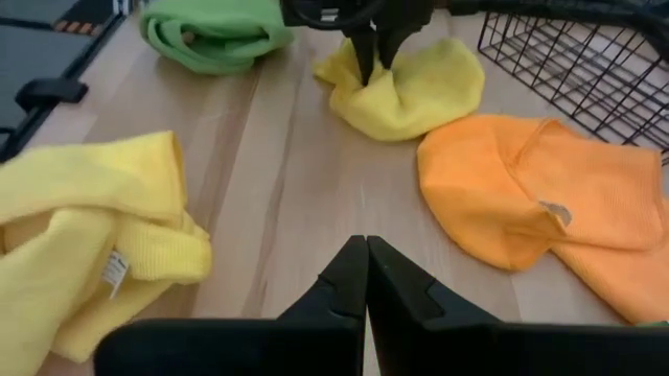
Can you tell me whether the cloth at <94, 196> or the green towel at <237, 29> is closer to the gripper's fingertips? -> the cloth
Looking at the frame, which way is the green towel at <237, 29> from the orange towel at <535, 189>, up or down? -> up
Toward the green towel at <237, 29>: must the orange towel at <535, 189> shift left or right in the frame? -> left
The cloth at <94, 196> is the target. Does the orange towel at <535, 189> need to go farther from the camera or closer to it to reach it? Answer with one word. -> closer
